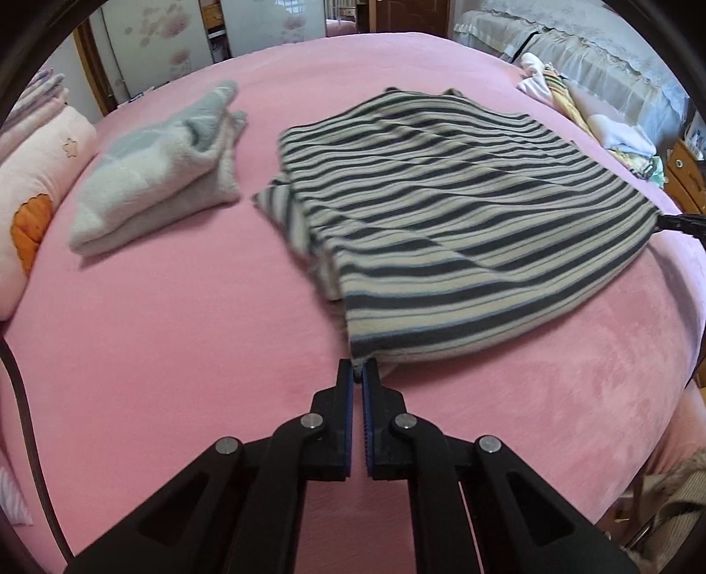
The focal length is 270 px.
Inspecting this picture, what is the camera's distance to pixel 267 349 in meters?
0.16

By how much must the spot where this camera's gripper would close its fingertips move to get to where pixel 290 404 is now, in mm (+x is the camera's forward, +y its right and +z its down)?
(14, -34, 25)

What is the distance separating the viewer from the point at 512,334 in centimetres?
14.7

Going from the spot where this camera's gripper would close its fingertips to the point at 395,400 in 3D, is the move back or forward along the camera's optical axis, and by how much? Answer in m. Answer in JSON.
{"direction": "back", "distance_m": 0.037}

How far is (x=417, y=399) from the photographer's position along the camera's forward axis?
14.4cm

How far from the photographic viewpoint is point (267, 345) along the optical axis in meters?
0.16

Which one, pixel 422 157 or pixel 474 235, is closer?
pixel 474 235

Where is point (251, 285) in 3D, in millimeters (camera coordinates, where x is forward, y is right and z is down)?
(187, -72, -10)

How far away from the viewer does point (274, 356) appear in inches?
6.31

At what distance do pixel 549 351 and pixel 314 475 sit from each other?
0.17 metres

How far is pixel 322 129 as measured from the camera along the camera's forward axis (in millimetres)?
257

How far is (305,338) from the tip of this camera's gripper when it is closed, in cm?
4.6

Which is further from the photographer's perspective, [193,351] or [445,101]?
[445,101]

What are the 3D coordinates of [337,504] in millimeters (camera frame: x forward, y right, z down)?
(114, -7, 109)

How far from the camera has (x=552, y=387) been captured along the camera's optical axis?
0.14 meters

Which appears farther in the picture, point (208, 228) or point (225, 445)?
point (208, 228)

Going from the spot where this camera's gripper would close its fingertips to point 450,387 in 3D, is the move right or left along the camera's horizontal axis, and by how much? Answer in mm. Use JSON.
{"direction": "right", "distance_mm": 59}

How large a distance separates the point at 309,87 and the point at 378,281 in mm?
468

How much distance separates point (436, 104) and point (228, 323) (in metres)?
0.32

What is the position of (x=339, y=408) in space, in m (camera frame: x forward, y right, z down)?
(0.088, -0.004, 0.037)

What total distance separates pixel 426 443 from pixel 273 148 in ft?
1.07

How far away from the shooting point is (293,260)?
0.20 meters

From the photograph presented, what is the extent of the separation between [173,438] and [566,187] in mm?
410

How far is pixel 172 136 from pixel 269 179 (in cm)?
11.3

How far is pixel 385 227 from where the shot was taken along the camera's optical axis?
0.575ft

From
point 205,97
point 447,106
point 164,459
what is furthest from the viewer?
point 447,106

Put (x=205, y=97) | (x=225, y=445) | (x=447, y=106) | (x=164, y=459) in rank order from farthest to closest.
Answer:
(x=447, y=106) → (x=205, y=97) → (x=164, y=459) → (x=225, y=445)
